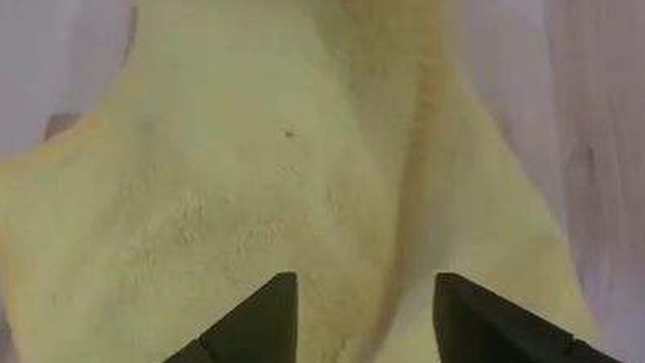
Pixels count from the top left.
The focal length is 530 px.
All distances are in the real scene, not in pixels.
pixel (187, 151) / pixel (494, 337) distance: 7 inches
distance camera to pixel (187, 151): 9 inches
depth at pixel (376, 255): 7 inches
